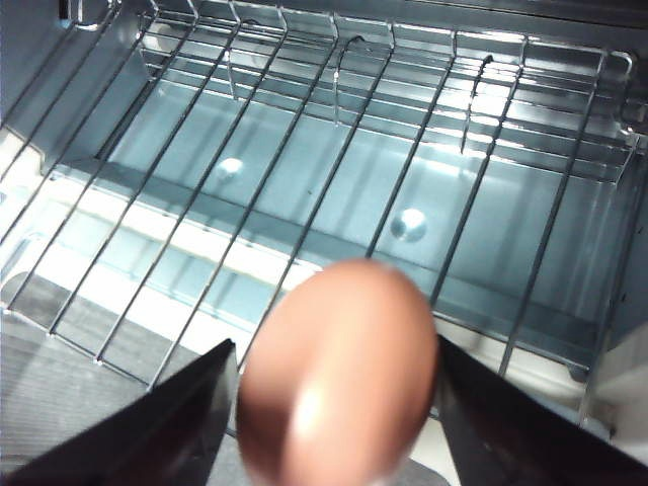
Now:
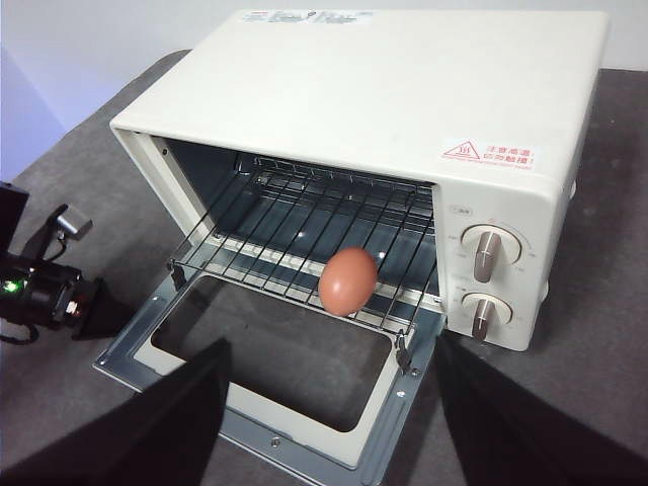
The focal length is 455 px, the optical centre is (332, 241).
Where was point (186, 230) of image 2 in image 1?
out of view
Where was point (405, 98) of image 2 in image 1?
out of view
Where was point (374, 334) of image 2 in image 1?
hidden
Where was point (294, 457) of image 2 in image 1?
out of view
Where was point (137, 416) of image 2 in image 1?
on the gripper
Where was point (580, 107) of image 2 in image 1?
out of view
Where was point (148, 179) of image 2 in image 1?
out of view
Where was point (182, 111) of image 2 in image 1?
out of view
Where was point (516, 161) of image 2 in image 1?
out of view
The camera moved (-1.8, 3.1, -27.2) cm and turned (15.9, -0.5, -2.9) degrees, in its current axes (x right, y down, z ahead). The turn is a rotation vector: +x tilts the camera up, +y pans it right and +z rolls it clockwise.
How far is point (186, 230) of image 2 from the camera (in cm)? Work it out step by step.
Same point in image 1: out of view, so can't triangulate
Depth: about 49.5 cm
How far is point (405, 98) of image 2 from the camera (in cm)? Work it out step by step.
Same point in image 1: out of view, so can't triangulate
Depth: about 32.4 cm
